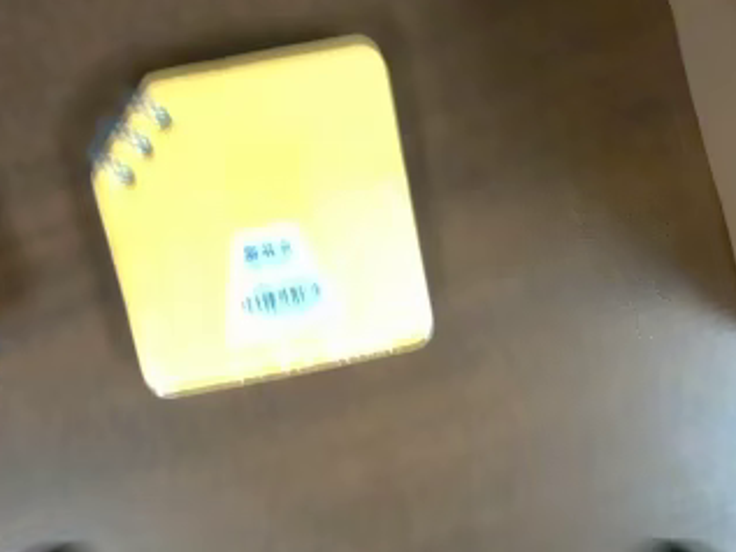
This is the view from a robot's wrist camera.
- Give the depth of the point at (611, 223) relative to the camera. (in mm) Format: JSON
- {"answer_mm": 220}
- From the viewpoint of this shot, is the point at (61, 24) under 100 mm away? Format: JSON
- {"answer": false}
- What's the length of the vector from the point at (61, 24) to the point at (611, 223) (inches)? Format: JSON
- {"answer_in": 6.4}
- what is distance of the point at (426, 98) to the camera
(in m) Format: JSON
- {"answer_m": 0.212}
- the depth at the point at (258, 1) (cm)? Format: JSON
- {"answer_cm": 20.6}
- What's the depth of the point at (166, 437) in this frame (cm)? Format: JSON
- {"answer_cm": 22.0}
